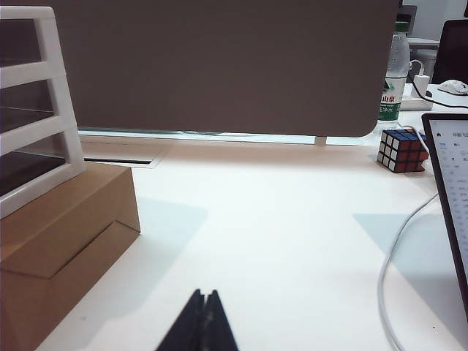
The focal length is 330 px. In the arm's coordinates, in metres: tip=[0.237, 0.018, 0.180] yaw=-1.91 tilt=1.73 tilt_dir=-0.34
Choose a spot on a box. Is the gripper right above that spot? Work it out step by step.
Box: pixel (59, 241)
Where the gripper would land: below the picture
Offset right in the picture ≈ -0.141 m
Offset up in the picture ≈ 0.160 m
Picture right, in the arm's axes = (cos(yaw), sin(yaw)) = (cos(-1.91), sin(-1.91)) = (-0.333, -0.943)
Picture up, in the arm's axes = (-sin(yaw), cos(yaw)) = (0.943, -0.333)
Move = offset right × picture right + offset up × picture up = -0.141 × (-0.333, -0.943) + 0.160 × (0.943, -0.333) = (0.198, 0.080) m
Target = tip + move = (0.237, 0.018) + (0.198, 0.080) = (0.435, 0.098) m
Length of the move = √(0.198² + 0.080²) = 0.214 m
Lined up (within 0.02 m)? 0.214 ≥ 0.02, so no
